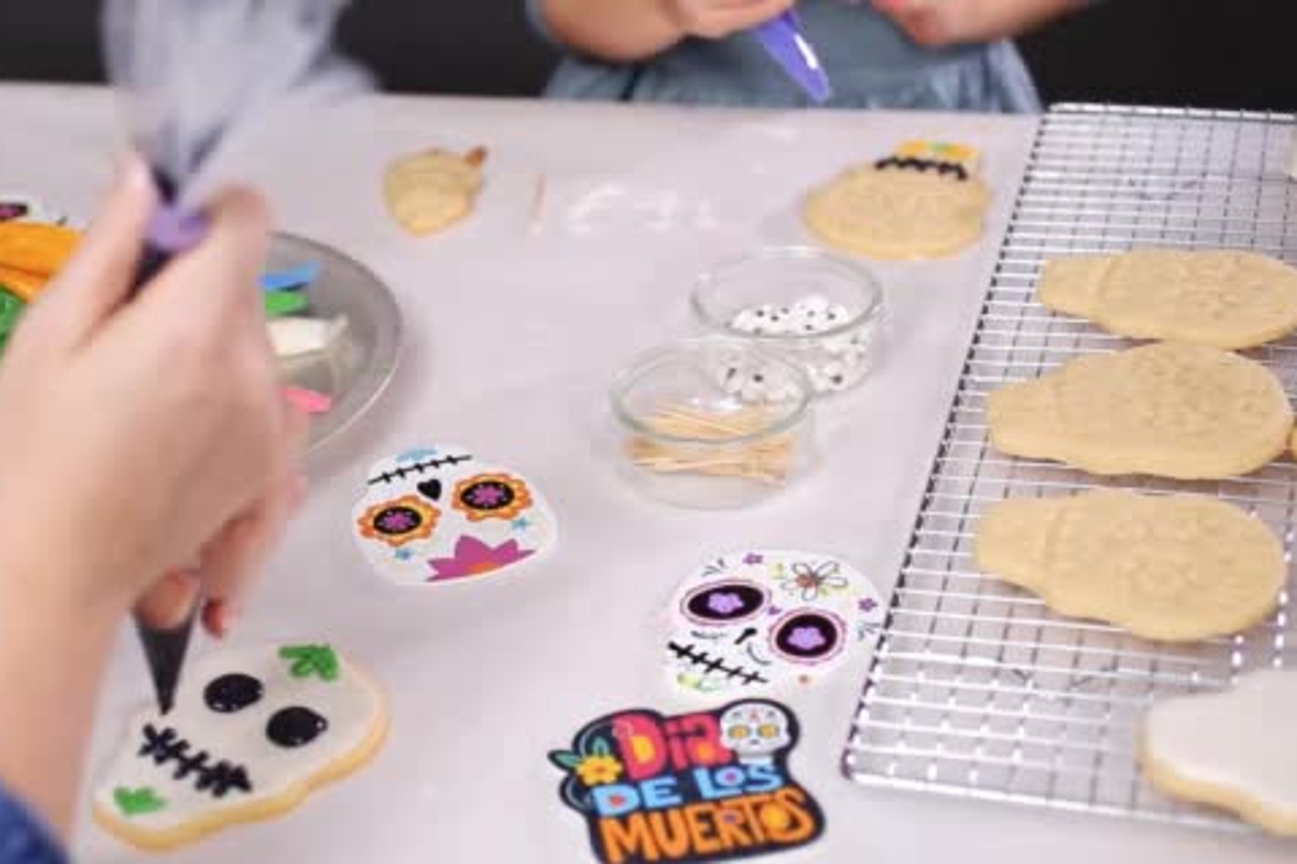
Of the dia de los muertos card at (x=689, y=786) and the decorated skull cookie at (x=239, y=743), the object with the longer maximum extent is the decorated skull cookie.
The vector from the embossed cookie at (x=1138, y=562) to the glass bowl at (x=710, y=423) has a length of 182 mm.
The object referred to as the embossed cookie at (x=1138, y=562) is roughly 103 mm long.
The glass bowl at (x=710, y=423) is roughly 71 mm across.
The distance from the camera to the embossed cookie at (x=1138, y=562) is 963 mm.
